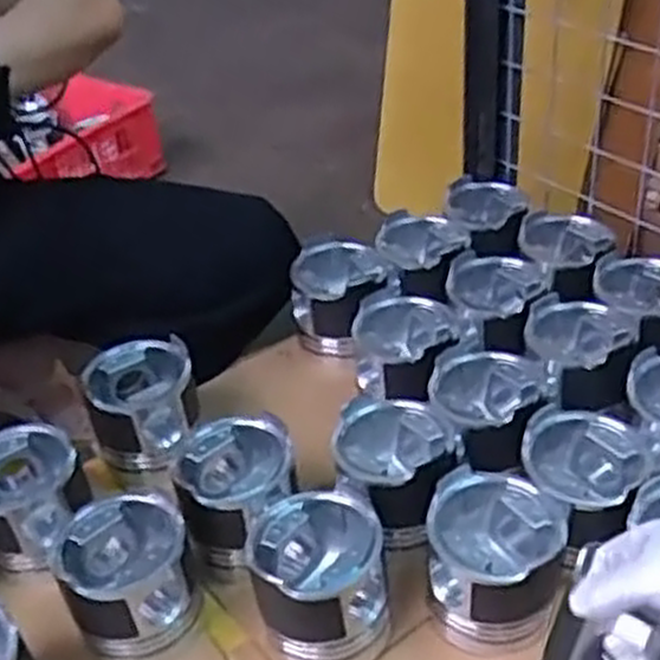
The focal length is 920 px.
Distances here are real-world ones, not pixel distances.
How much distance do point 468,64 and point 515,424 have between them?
453mm

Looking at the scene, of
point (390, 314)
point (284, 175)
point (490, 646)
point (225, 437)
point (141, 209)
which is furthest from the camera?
point (284, 175)

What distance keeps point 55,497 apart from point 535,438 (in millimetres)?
386

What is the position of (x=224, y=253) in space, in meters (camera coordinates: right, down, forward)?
(-0.108, -0.077, 0.955)

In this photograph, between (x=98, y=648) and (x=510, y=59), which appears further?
(x=510, y=59)

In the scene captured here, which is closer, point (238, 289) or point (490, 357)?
point (490, 357)

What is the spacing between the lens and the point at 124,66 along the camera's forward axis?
6.623 ft

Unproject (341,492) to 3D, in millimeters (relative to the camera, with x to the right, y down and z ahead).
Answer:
(9, 123, 690)

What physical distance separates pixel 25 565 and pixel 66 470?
86 millimetres

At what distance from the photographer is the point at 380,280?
0.918m

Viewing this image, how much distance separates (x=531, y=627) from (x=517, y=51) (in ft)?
1.943

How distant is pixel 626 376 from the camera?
766 mm

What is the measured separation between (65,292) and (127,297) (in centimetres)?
6.6

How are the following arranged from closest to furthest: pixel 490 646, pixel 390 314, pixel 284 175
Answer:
pixel 490 646 → pixel 390 314 → pixel 284 175

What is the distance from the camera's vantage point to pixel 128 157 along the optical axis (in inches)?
65.97

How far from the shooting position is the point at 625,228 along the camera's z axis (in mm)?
946

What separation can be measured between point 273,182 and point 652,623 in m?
1.314

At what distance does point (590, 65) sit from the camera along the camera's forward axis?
0.919m

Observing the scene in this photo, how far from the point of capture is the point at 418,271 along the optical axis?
0.934m

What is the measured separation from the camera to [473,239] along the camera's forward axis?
0.965 metres

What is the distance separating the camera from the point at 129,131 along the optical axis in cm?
167.9

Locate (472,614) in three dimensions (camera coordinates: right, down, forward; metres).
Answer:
(0.102, 0.204, 0.651)
